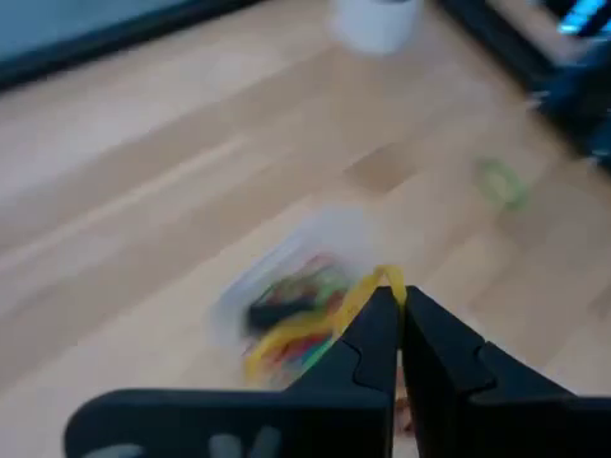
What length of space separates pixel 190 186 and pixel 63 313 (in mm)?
146

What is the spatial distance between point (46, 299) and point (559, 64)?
65.6 centimetres

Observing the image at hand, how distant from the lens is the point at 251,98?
0.450m

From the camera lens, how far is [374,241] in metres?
0.407

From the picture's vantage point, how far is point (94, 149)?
0.396 meters

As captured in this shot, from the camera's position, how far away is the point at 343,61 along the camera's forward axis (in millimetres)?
496

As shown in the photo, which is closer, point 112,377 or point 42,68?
point 112,377

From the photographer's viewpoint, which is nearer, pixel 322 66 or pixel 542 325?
pixel 542 325

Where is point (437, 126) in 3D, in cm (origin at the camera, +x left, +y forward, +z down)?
(-15.8, 48.2, -12.3)

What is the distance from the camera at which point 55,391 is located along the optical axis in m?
0.315

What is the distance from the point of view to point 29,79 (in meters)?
0.413

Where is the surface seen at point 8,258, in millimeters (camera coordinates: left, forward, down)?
(232, 346, 24)

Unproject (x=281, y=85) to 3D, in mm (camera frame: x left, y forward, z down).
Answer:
(25, 465, -159)

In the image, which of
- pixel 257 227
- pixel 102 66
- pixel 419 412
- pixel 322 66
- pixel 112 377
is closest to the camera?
pixel 419 412

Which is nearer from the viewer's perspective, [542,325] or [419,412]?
[419,412]

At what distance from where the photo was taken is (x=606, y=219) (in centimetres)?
47.1

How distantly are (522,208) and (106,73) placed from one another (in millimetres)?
468

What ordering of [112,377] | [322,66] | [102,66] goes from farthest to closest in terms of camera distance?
1. [322,66]
2. [102,66]
3. [112,377]

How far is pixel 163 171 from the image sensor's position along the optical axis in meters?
0.399

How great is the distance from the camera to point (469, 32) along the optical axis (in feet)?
1.831

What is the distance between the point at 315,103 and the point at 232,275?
8.53 inches

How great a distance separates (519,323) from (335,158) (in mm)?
255

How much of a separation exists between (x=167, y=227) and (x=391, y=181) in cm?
22.8
